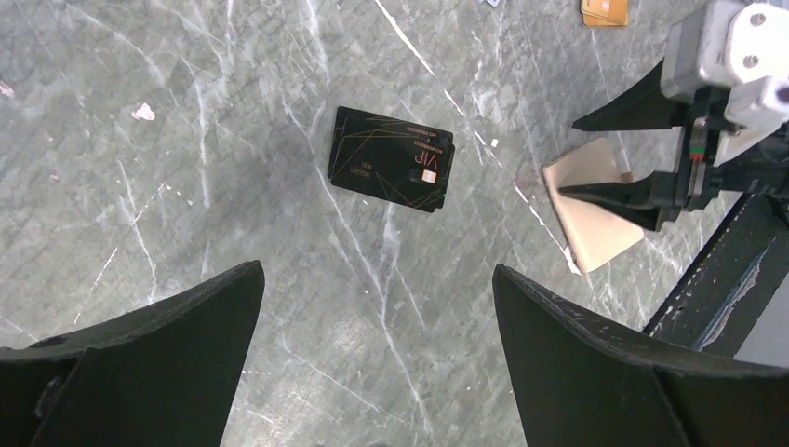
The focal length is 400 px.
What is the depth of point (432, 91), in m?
0.321
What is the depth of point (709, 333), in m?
0.439
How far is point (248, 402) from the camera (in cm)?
27.9
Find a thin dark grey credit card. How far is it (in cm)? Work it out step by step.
Position in the image: (390, 157)
Edge pixels: (332, 146), (448, 174)
Apparent size = sqrt((448 - 332)**2 + (174 - 146)**2) = 119 px
True size ~ 9.5 cm
Distance from the camera = focal length * true size / apparent size = 400 * 9.5 / 119 = 31.9 cm
